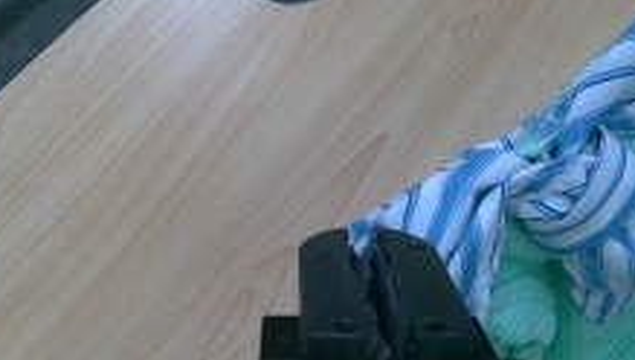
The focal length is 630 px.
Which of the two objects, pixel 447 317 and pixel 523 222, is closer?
pixel 447 317

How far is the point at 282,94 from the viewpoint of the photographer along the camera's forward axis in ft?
1.034

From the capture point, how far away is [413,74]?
1.029 ft

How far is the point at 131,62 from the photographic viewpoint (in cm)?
33.5

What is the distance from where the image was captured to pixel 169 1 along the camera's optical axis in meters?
0.355

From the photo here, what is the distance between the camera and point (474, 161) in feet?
0.362

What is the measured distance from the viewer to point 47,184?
11.84 inches

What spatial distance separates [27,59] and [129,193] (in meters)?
1.002

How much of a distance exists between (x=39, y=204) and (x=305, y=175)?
5.04 inches

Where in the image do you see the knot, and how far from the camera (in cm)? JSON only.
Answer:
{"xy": [587, 181], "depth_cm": 10.5}

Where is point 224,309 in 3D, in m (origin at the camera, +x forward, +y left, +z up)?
(0.260, 0.039, -0.055)

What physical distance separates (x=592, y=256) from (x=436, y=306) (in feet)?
0.191

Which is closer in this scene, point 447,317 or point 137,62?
point 447,317

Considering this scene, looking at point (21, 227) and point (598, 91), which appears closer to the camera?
point (598, 91)

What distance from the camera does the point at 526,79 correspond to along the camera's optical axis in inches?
12.04

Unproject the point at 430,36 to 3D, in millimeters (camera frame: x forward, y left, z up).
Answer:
(324, -56, 70)

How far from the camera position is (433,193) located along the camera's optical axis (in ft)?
0.359

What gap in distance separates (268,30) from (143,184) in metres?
0.106
